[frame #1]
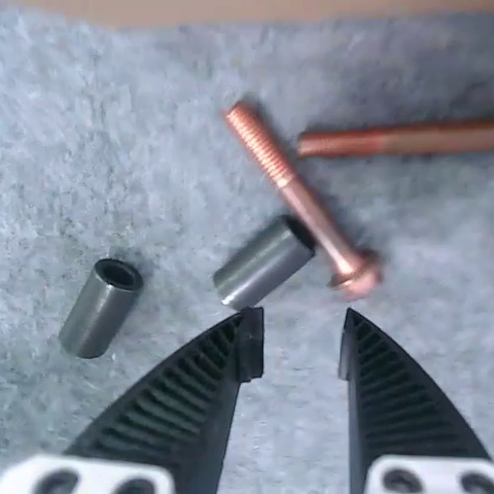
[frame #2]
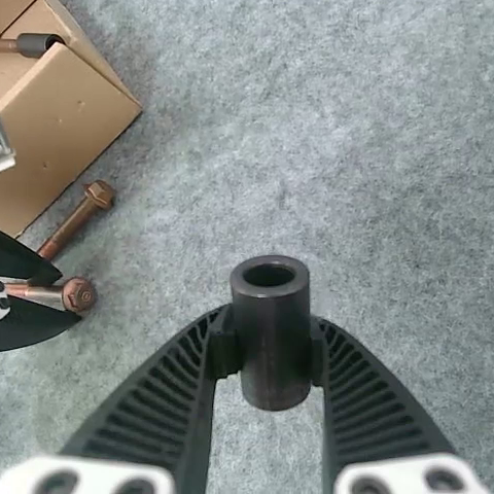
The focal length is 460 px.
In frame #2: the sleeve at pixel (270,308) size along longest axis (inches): 1.6
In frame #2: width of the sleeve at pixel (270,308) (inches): 0.7
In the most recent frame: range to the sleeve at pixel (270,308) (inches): 4.3
